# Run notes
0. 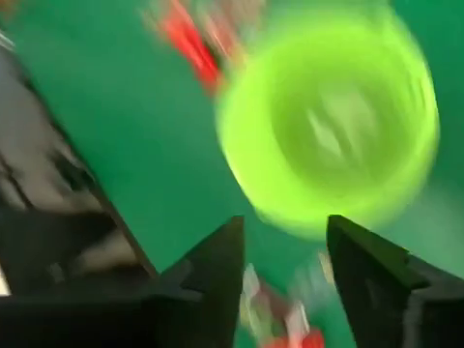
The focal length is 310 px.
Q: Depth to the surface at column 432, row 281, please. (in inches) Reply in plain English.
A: Close to 2.3 inches.
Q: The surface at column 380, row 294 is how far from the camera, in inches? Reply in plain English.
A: Maybe 2.6 inches.
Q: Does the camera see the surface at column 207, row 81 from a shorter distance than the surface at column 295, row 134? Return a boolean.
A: false
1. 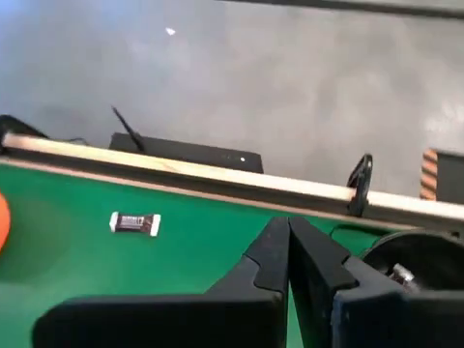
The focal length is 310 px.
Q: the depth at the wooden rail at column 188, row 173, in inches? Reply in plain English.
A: I'd say 19.6 inches.
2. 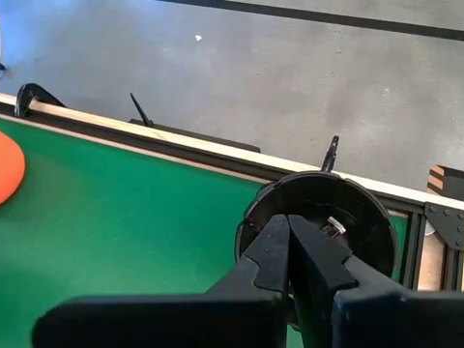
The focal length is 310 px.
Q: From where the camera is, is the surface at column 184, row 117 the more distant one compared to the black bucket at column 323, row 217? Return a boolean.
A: true
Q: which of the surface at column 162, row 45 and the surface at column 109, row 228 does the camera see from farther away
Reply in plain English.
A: The surface at column 162, row 45 is the more distant one.
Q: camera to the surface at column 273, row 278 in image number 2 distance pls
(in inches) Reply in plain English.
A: 2.4 inches or so.
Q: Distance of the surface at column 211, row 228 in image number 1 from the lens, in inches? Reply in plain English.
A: About 18.8 inches from the camera.
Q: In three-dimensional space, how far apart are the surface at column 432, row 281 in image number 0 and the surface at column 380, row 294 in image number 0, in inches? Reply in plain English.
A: My estimate is 0.5 inches.
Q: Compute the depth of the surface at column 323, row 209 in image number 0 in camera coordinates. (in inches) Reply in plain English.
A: Approximately 8.6 inches.
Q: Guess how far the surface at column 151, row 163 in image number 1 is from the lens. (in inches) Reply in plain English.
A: I'd estimate 20.4 inches.
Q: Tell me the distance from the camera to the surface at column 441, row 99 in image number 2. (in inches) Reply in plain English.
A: 55.6 inches or so.
